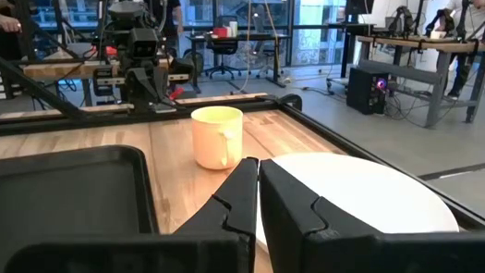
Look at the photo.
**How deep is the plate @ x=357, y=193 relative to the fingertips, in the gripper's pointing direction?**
About 27.8 centimetres along the axis.

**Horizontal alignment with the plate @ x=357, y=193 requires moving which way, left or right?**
Confirmed: right.

